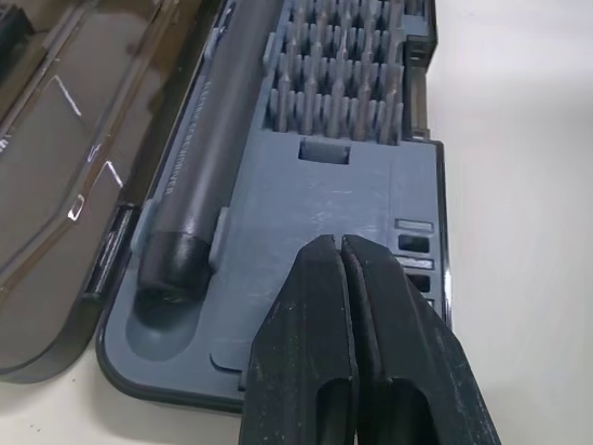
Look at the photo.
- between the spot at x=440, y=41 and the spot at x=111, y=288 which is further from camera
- the spot at x=440, y=41
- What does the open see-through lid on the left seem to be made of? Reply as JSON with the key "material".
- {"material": "plastic"}
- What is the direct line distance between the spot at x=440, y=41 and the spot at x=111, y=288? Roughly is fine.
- 6 inches
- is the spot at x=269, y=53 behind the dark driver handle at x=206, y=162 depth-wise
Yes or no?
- yes
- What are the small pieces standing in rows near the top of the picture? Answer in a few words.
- Screwdriver bits
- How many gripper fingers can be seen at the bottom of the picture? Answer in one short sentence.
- There are two gripper fingers.
